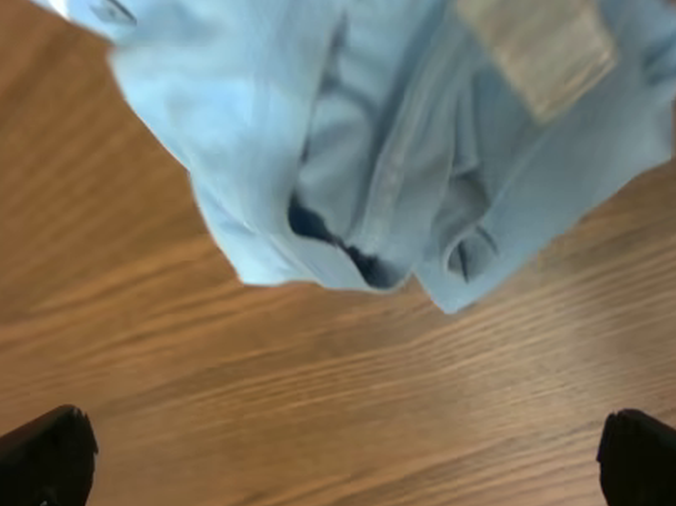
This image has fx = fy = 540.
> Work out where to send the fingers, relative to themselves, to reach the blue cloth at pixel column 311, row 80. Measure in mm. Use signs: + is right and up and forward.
(-14, 41, 135)
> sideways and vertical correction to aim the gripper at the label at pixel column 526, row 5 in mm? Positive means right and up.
(59, 67)
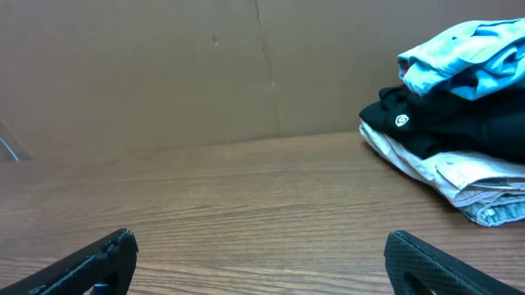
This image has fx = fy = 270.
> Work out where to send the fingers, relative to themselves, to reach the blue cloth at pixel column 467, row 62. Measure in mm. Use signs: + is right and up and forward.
(223, 35, 227)
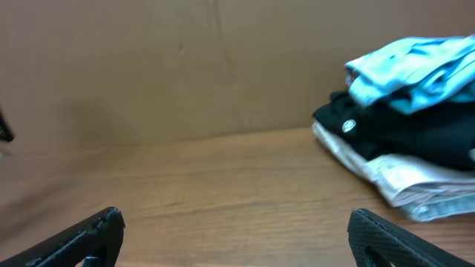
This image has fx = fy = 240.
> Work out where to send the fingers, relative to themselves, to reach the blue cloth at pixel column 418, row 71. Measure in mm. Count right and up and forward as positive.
(221, 18, 224)
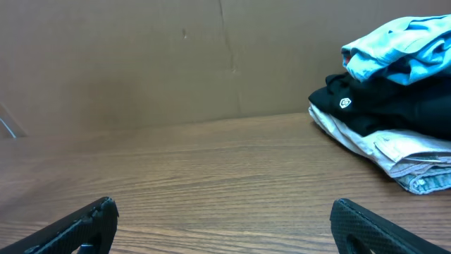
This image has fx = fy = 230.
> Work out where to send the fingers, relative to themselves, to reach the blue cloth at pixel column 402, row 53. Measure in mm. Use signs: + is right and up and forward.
(223, 36, 226)
